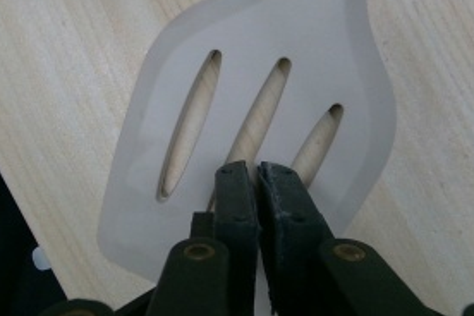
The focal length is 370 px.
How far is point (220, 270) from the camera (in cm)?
6.2
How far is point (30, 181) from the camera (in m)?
0.12
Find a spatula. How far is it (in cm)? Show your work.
Position in the image: (263, 88)
Opposite edges: (117, 146), (387, 81)
Size in the image = √((387 − 117)² + (146 − 81)²) = 278 px
True size ≈ 8.5 cm
Distance from the camera = focal length × true size ÷ size in the image = 370 × 8.5 ÷ 278 = 11.3 cm
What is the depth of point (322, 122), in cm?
11.2
